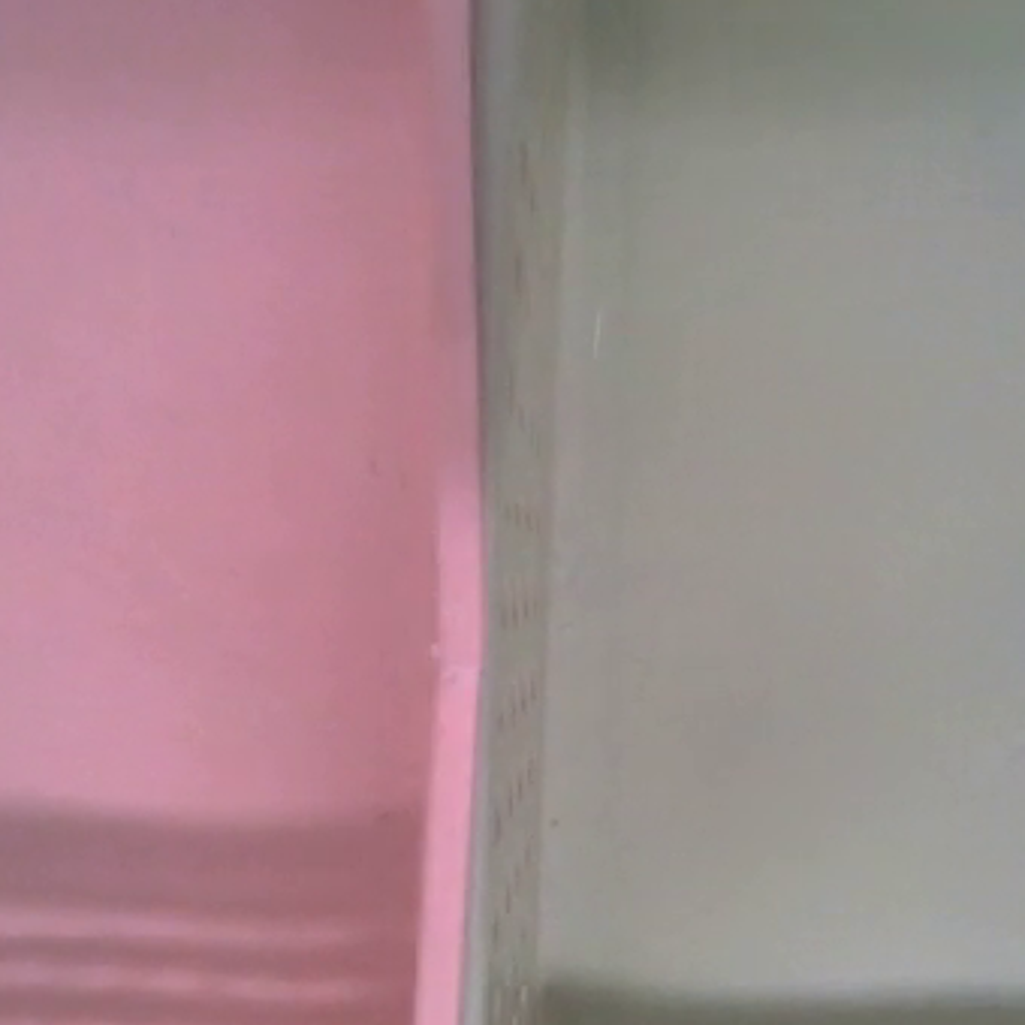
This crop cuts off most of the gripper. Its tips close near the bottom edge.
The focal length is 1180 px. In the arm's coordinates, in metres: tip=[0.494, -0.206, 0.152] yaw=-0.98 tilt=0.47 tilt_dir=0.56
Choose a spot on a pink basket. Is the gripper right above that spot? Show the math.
Pink basket: at (28, 378)
Spot straight below the gripper: (536, 790)
Offset right in the picture ≈ -0.097 m
Offset up in the picture ≈ 0.075 m
Picture right, in the arm's axes = (cos(yaw), sin(yaw)) = (cos(-0.98), sin(-0.98)) = (0.557, -0.830)
Picture up, in the arm's axes = (-sin(yaw), cos(yaw)) = (0.830, 0.557)
Move = offset right × picture right + offset up × picture up = -0.097 × (0.557, -0.830) + 0.075 × (0.830, 0.557) = (0.008, 0.122) m
New position = tip + move = (0.494, -0.206) + (0.008, 0.122) = (0.502, -0.084) m
Length of the move = √(0.008² + 0.122²) = 0.122 m
Lined up (within 0.02 m)? 0.122 ≥ 0.02, so no
